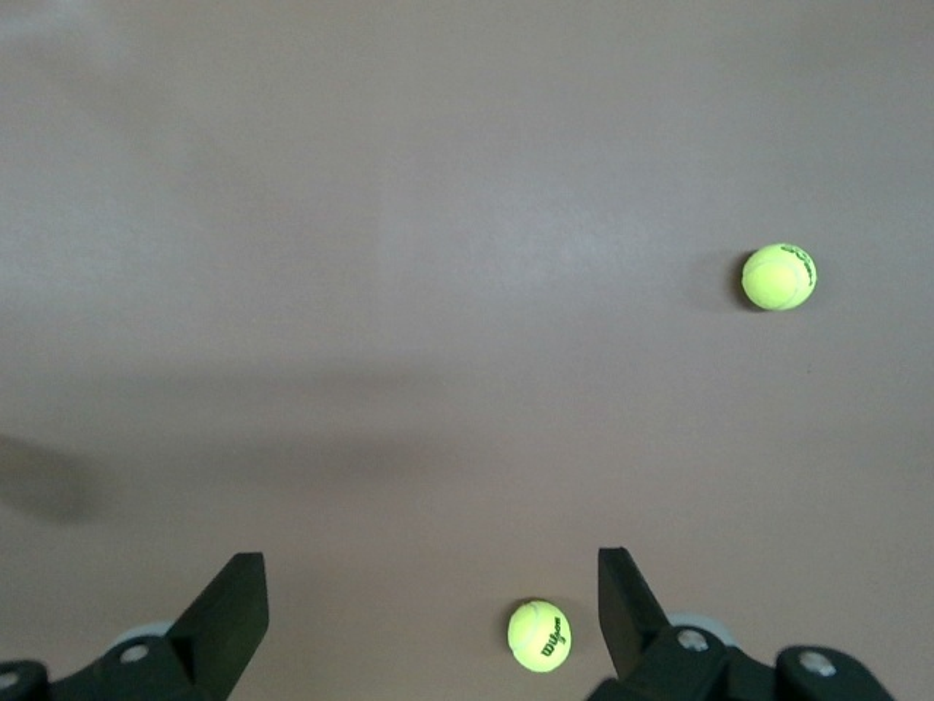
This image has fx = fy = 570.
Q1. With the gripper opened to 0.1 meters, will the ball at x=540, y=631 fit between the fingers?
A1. Yes.

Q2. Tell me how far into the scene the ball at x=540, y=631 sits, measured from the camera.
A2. It's roughly 0.592 meters from the lens.

